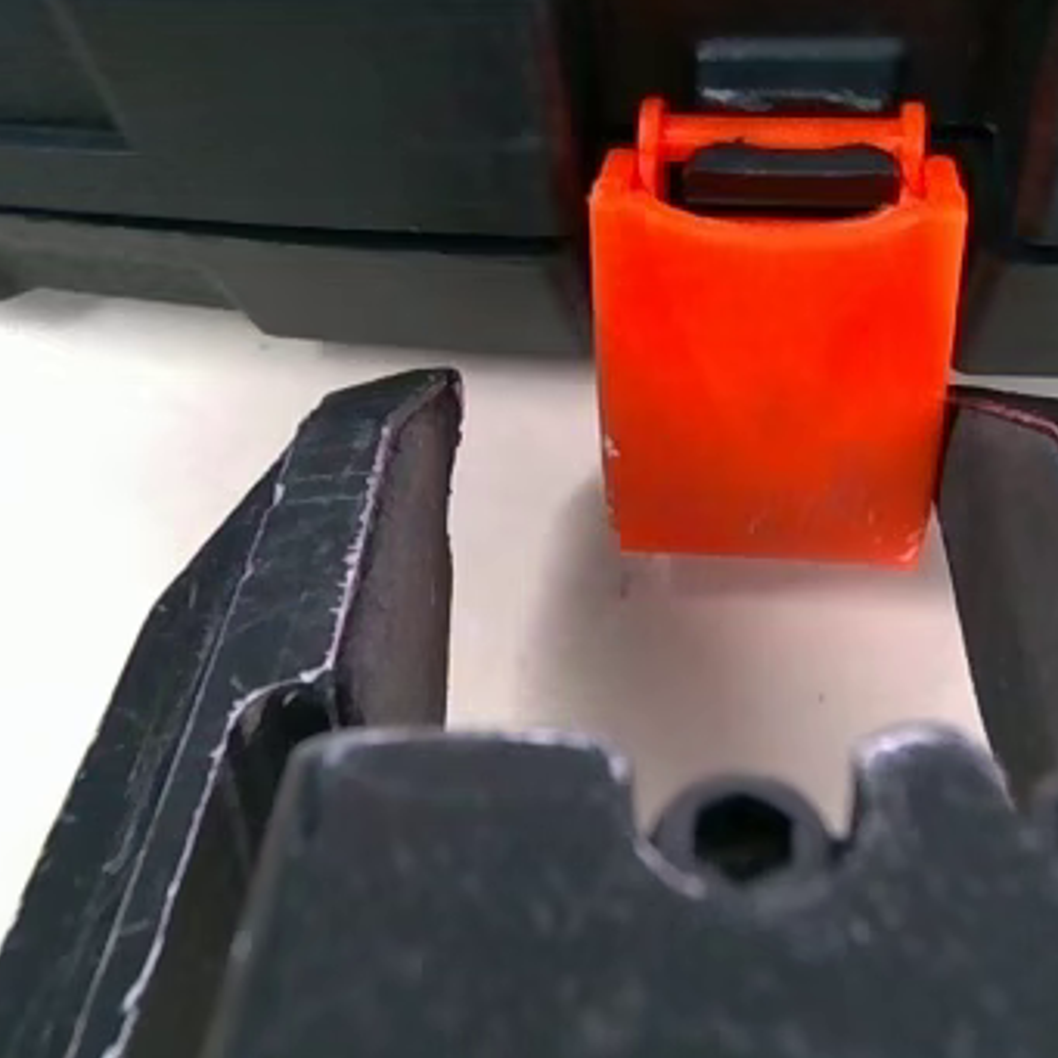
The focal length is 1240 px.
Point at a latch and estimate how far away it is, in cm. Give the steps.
Location: (767, 361)
Endpoints: (594, 327), (953, 336)
Span in the image = √((953 − 594)² + (336 − 327)²) = 359 px
Real span ≈ 2.8 cm
Depth = focal length × real span / span in the image = 1240 × 2.8 / 359 = 9.7 cm
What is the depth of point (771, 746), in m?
0.109
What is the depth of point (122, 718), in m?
0.063
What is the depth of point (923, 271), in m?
0.093
